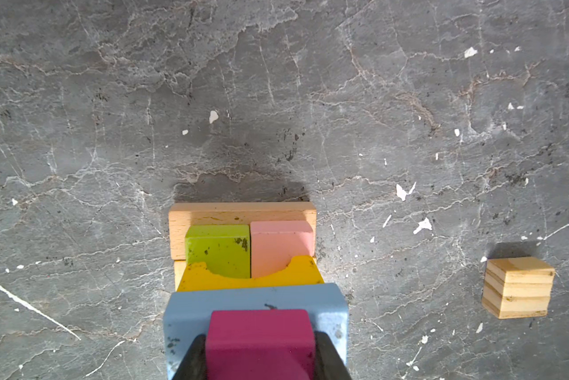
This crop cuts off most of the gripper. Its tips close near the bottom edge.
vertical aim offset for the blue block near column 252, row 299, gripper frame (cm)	0.9 up
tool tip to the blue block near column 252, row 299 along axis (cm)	1.4
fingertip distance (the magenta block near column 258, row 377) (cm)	1.4
